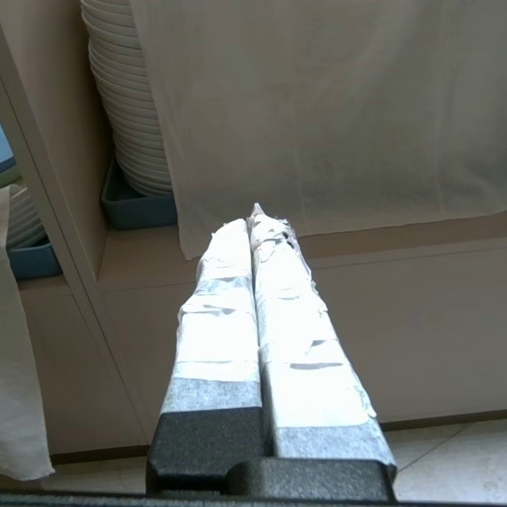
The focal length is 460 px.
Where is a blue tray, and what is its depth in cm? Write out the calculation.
Location: (136, 212)
Edges: (103, 185), (164, 225)
Apparent size = sqrt((164 - 103)^2 + (225 - 185)^2) = 73 px
Physical size: about 8.5 cm
Distance = focal length * physical size / apparent size = 460 * 8.5 / 73 = 53.6 cm
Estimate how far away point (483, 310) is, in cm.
52.4
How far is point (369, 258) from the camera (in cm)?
46.8
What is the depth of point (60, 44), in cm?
42.7
